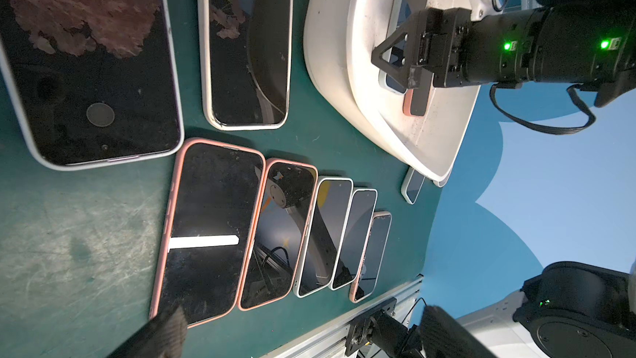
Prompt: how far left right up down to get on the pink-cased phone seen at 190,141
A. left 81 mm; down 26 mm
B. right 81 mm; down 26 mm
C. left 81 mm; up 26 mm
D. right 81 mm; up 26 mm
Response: C

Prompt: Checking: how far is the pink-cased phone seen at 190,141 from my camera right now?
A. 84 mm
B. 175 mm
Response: B

